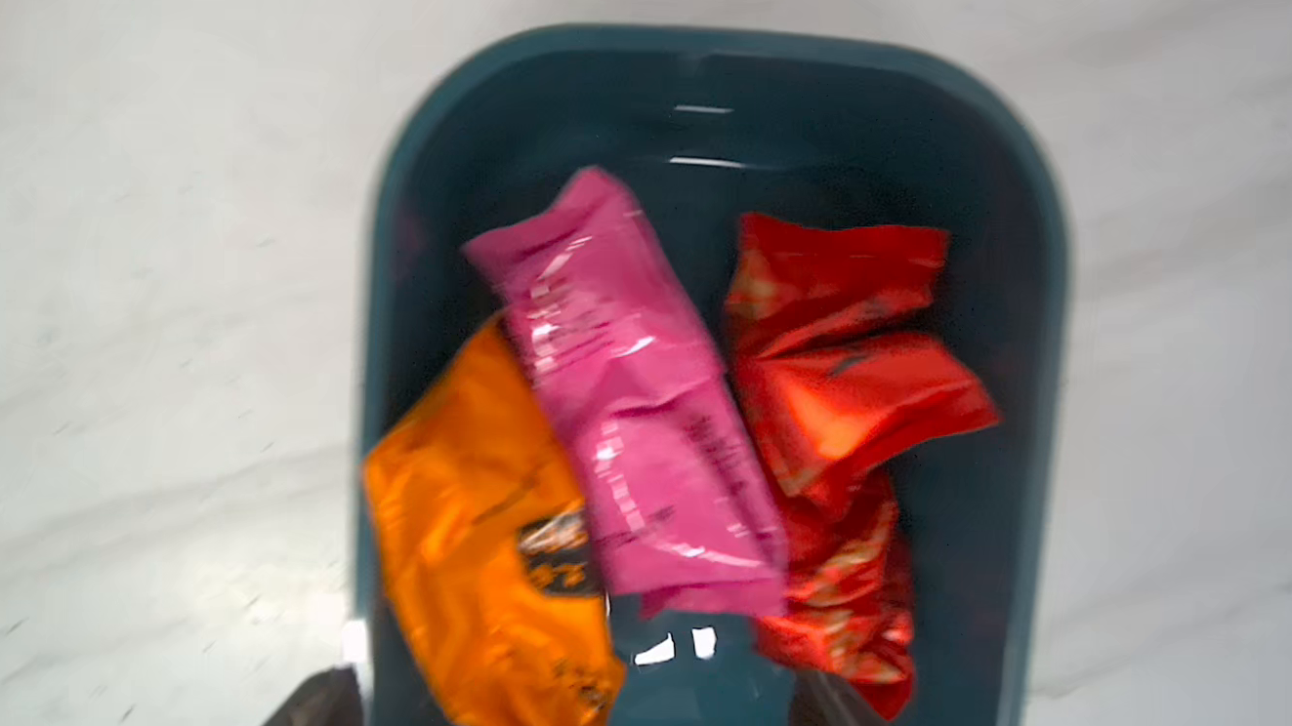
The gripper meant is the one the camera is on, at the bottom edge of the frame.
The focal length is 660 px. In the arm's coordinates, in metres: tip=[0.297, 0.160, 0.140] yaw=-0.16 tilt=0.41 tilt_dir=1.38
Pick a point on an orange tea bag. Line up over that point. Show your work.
Orange tea bag: at (473, 491)
Where the gripper would land: (580, 551)
Gap right in the picture ≈ -0.025 m
Gap up in the picture ≈ 0.014 m
Picture right, in the arm's axes = (cos(yaw), sin(yaw)) = (cos(-0.16), sin(-0.16)) = (0.987, -0.159)
Picture up, in the arm's axes = (-sin(yaw), cos(yaw)) = (0.159, 0.987)
Move = gap right × picture right + gap up × picture up = -0.025 × (0.987, -0.159) + 0.014 × (0.159, 0.987) = (-0.022, 0.018) m
Target = tip + move = (0.297, 0.160) + (-0.022, 0.018) = (0.275, 0.178) m
Length of the move = √((-0.022)² + 0.018²) = 0.028 m
Already lined up (within 0.02 m)? 0.028 ≥ 0.02, so no
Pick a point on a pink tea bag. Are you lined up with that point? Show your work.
Pink tea bag: at (603, 320)
Where the gripper would land: (580, 551)
Gap right in the picture ≈ 0.005 m
Gap up in the picture ≈ 0.050 m
Picture right, in the arm's axes = (cos(yaw), sin(yaw)) = (cos(-0.16), sin(-0.16)) = (0.987, -0.159)
Picture up, in the arm's axes = (-sin(yaw), cos(yaw)) = (0.159, 0.987)
Move = gap right × picture right + gap up × picture up = 0.005 × (0.987, -0.159) + 0.050 × (0.159, 0.987) = (0.013, 0.049) m
Target = tip + move = (0.297, 0.160) + (0.013, 0.049) = (0.310, 0.209) m
Length of the move = √(0.013² + 0.049²) = 0.051 m
Lined up (within 0.02 m)? 0.051 ≥ 0.02, so no
